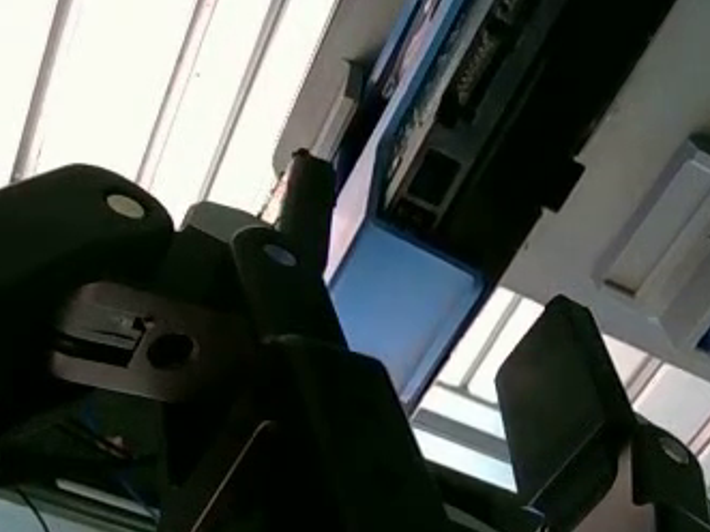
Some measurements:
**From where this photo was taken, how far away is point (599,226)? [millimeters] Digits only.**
286

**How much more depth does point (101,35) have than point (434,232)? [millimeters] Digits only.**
142

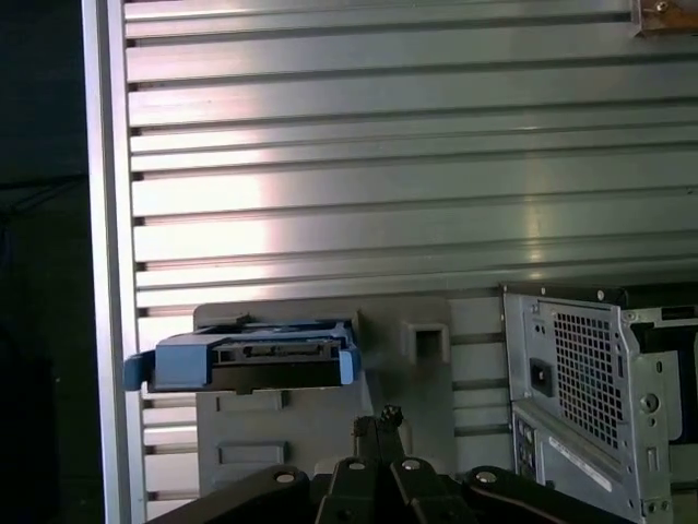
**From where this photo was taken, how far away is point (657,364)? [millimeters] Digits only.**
203

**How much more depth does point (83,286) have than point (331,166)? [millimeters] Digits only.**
802

